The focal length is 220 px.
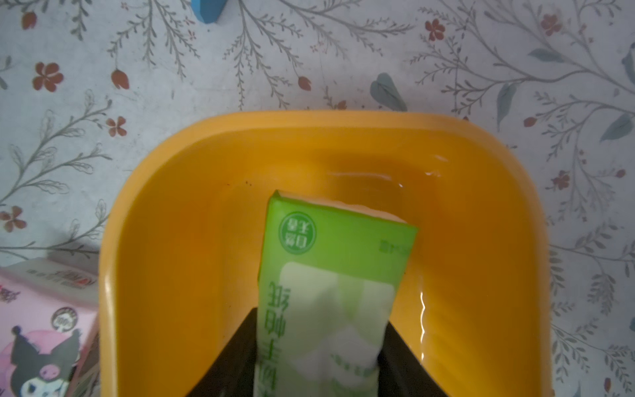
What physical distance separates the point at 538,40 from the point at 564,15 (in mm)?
28

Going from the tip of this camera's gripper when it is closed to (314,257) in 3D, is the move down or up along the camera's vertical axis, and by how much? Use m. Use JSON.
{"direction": "up", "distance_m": 0.033}

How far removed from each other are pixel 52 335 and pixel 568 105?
34.6 cm

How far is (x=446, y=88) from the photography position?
0.510ft

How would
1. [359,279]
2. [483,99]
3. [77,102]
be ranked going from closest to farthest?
[359,279] < [77,102] < [483,99]

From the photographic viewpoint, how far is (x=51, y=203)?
5.14 inches

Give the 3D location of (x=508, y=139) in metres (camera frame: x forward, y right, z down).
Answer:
(0.161, 0.140, -0.038)

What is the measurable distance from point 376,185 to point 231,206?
0.094 metres

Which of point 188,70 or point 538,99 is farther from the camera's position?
point 538,99

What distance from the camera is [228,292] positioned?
13.8cm

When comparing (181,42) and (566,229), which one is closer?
(181,42)

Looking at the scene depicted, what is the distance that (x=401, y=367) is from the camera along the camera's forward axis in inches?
2.54

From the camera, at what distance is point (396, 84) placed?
0.152 metres

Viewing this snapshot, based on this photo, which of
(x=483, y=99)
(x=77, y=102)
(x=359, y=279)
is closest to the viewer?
(x=359, y=279)

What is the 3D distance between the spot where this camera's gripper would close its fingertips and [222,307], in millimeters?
73

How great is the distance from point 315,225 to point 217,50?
133 mm

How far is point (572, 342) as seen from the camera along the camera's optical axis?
0.166 metres

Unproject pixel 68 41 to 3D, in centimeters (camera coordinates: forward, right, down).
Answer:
(13.1, -14.6, -8.5)

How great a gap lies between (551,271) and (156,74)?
0.300 meters

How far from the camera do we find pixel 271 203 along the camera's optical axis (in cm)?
6.9

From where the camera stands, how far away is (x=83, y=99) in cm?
13.2

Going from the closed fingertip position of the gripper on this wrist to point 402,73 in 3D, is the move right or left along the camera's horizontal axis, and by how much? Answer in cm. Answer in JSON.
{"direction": "right", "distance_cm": 6.0}

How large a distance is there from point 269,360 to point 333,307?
0.026 m

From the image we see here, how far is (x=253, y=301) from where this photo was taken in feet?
0.457

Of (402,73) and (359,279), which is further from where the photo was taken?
(402,73)

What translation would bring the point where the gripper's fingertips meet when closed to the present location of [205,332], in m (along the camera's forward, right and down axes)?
(0.037, -0.066, 0.026)

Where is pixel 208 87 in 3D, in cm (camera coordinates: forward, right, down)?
(13.9, -6.7, -6.3)
